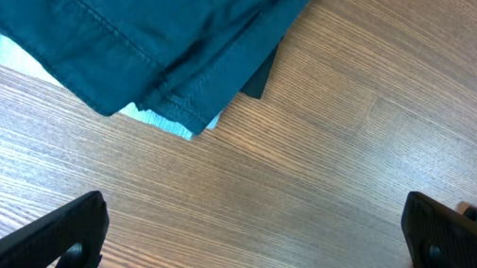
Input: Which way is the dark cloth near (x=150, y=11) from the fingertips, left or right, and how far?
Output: The arm's lateral step to align the jaws with the dark cloth near (x=150, y=11) is 6 centimeters left.
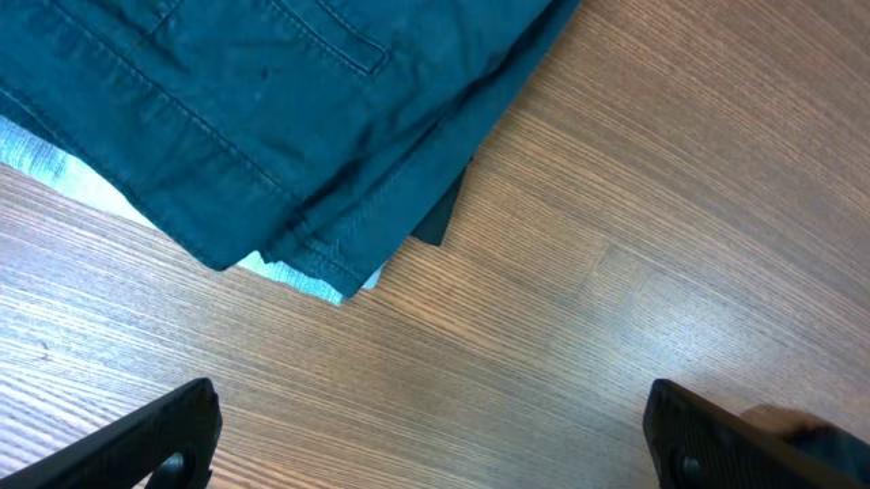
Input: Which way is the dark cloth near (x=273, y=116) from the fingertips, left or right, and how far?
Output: The arm's lateral step to align the jaws with the dark cloth near (x=273, y=116) is 6 centimeters left.
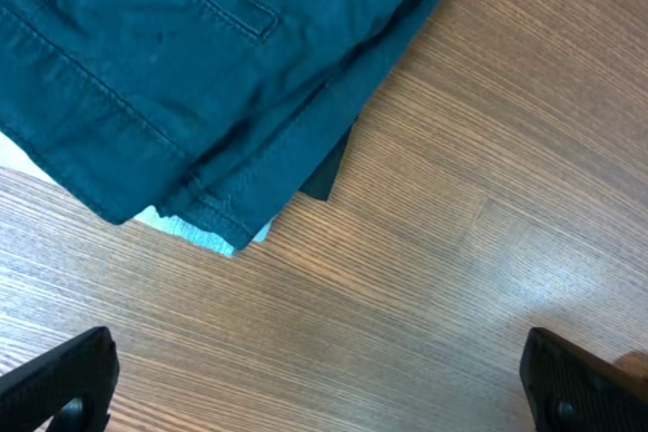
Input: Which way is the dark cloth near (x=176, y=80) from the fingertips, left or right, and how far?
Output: The arm's lateral step to align the jaws with the dark cloth near (x=176, y=80) is 6 centimeters left.
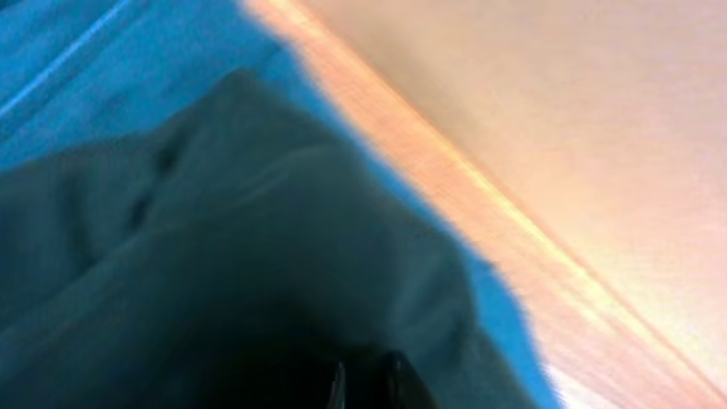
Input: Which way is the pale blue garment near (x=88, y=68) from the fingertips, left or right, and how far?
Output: The arm's lateral step to align the jaws with the pale blue garment near (x=88, y=68) is 11 centimeters left.
